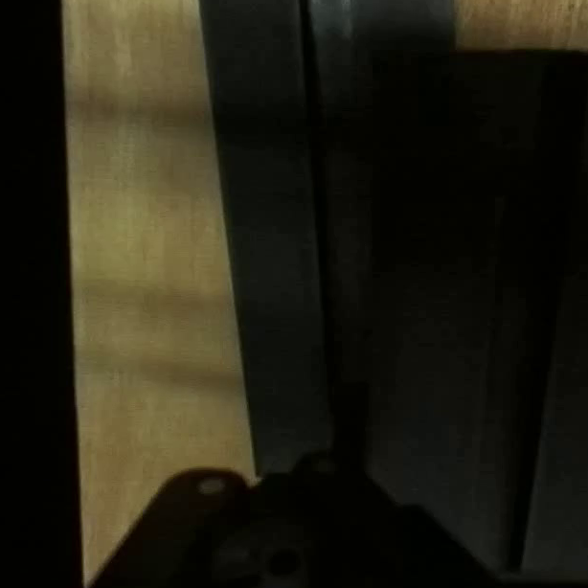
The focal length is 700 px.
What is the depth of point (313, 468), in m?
0.120
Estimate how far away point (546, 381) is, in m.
0.143
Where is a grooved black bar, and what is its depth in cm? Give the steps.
Pixel: (246, 0)
Edge pixels: (226, 224), (315, 213)
Size in pixels = √((315 - 226)² + (224 - 213)²) = 90 px
Real size ≈ 2.4 cm
Depth = focal length · real size / size in pixels = 700 · 2.4 / 90 = 18.7 cm
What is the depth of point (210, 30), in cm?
17.6
